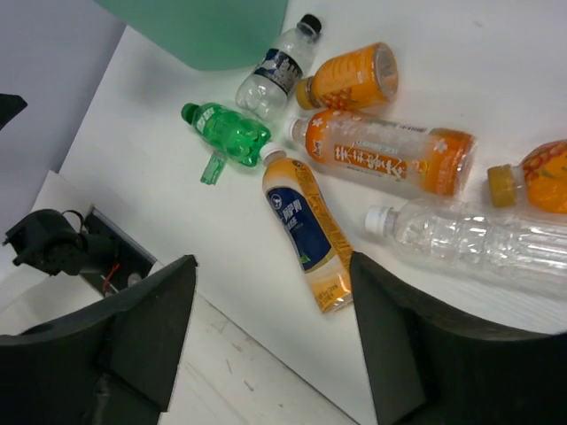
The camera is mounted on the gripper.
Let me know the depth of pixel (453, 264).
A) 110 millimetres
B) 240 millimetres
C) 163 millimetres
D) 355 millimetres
D
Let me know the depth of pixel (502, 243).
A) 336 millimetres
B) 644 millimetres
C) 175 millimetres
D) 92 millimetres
A
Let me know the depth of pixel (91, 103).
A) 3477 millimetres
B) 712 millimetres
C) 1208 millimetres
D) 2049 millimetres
B
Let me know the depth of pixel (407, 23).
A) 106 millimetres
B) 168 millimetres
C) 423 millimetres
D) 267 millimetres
C
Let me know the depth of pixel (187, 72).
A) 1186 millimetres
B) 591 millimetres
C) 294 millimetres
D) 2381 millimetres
B
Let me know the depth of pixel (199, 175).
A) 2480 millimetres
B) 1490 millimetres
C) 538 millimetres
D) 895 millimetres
C
